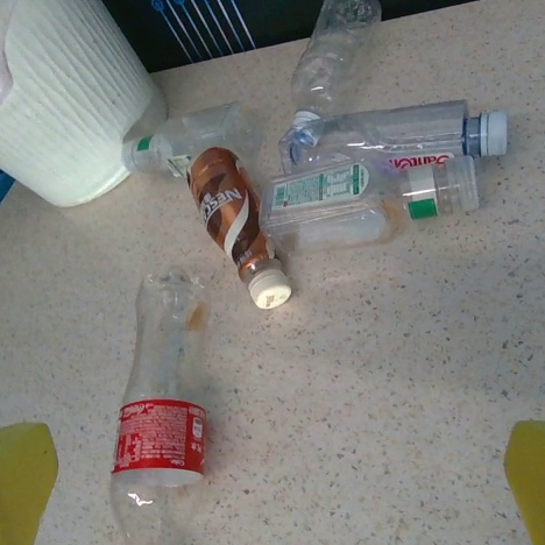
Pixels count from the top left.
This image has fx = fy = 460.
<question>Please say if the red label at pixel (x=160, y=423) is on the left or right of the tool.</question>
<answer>left</answer>
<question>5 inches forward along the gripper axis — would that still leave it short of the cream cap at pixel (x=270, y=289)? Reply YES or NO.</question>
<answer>YES</answer>
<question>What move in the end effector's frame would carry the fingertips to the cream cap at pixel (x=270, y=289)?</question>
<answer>0.1 inches to the left, 3.8 inches down and 9.8 inches forward</answer>
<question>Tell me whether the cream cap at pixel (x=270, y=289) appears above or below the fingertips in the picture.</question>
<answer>above</answer>
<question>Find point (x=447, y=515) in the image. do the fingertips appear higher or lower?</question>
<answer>higher</answer>
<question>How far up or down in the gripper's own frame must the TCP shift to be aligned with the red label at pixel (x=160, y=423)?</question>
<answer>5.9 inches down</answer>
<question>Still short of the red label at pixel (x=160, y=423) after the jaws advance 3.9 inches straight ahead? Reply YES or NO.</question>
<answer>YES</answer>
